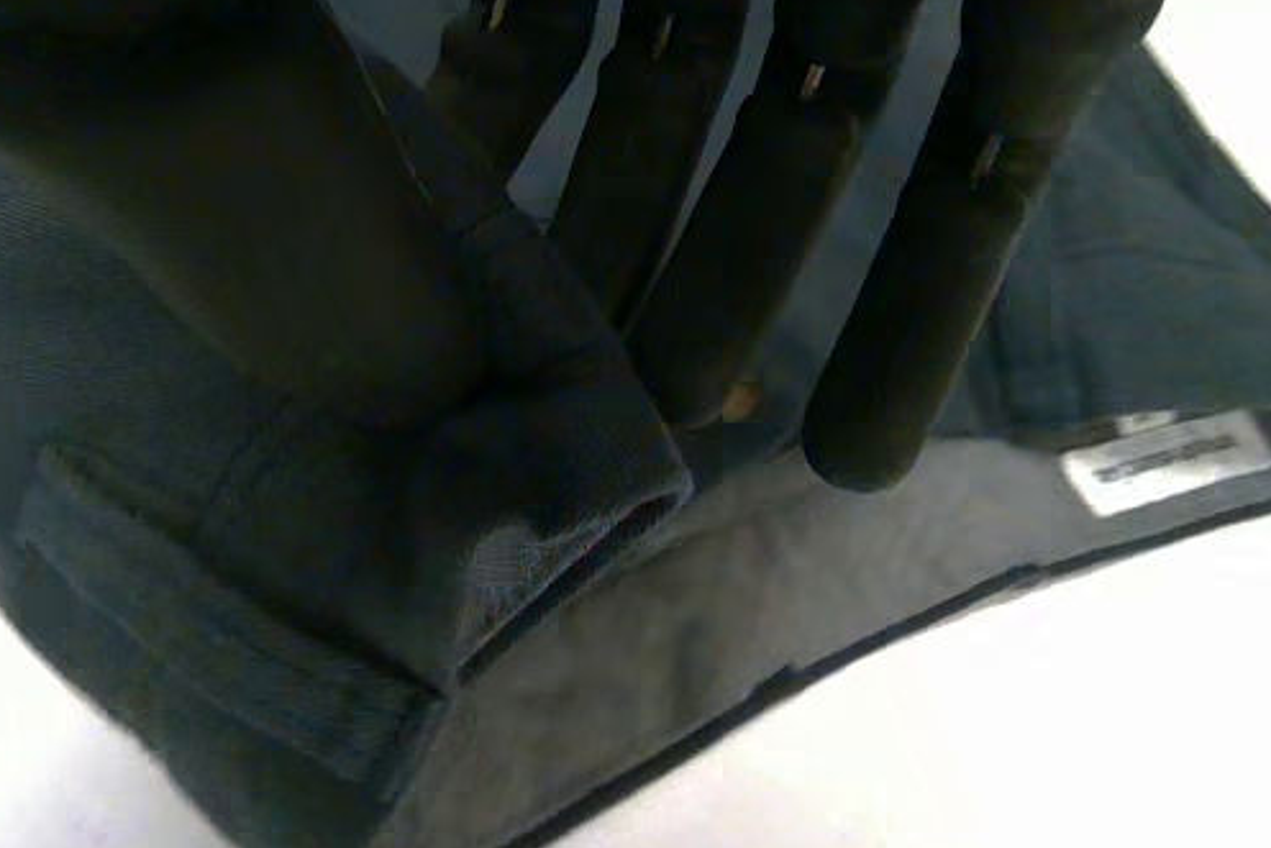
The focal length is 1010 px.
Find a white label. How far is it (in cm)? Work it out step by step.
Location: (1169, 462)
Opposite edges: (1160, 430), (1178, 494)
Apparent span = √((1178 − 1160)² + (494 − 430)²) = 66 px
Actual span ≈ 1.7 cm
Distance from the camera = focal length × actual span / apparent span = 1010 × 1.7 / 66 = 26.0 cm
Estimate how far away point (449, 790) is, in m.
0.164
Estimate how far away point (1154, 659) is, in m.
0.216
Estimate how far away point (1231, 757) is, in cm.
20.9
